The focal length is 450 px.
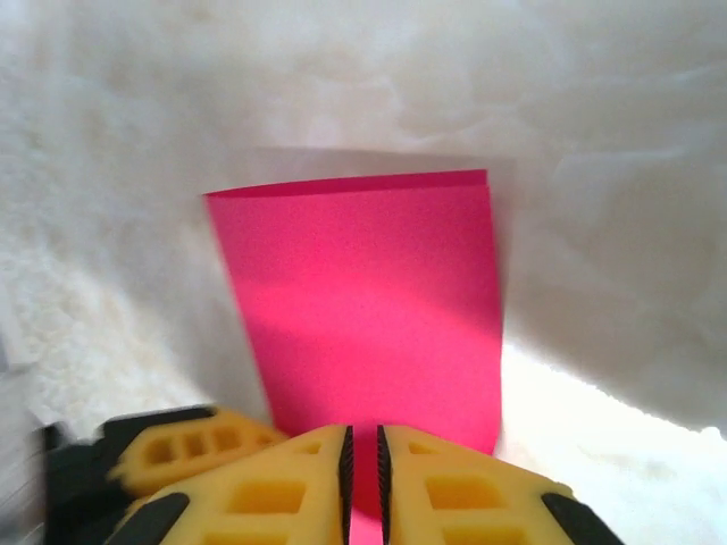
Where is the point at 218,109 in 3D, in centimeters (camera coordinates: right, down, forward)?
(-5.0, -5.8, 15.4)

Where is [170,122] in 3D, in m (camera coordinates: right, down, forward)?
(-0.076, -0.061, 0.174)

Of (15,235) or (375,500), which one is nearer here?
(375,500)

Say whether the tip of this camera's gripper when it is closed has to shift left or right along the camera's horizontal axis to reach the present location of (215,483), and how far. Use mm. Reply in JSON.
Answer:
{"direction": "left", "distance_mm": 23}

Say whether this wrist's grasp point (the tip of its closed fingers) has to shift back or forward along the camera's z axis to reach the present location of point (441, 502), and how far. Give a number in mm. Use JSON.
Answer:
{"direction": "back", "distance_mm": 22}

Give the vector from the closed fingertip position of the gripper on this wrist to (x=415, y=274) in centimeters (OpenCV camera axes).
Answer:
(1.3, -3.6, 2.4)

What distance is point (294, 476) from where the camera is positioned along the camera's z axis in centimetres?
7.0

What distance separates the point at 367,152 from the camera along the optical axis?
0.120 m

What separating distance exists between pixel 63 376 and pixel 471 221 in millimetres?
417

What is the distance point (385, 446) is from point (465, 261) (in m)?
0.050

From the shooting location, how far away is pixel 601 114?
0.275 ft

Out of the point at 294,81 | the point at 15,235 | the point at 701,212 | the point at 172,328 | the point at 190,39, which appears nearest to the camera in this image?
the point at 701,212

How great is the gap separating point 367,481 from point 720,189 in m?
0.135

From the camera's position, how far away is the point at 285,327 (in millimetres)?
158

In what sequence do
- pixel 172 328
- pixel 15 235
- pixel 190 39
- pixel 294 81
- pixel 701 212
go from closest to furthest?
pixel 701 212
pixel 294 81
pixel 190 39
pixel 172 328
pixel 15 235

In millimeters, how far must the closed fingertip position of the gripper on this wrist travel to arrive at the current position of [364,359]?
47

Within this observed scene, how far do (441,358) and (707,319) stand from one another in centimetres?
6.0

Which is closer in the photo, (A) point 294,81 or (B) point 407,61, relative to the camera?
(B) point 407,61

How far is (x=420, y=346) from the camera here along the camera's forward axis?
0.407ft

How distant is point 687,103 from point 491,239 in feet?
0.143

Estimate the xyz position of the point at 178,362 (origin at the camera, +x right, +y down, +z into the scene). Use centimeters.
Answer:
(-9.6, 4.4, 23.1)

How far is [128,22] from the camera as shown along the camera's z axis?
0.174 metres

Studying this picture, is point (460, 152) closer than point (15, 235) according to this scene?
Yes

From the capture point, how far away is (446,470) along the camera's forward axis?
70 mm

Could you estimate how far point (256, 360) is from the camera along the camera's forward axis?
0.180 meters

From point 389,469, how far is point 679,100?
8.0 cm

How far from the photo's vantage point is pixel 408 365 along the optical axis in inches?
5.08
